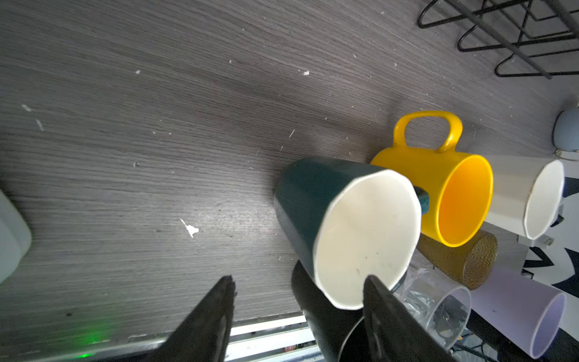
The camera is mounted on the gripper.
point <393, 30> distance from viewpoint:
233 mm
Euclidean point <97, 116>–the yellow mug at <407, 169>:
262 mm
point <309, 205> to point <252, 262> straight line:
132 mm
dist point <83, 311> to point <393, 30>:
392 mm
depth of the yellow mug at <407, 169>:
199 mm
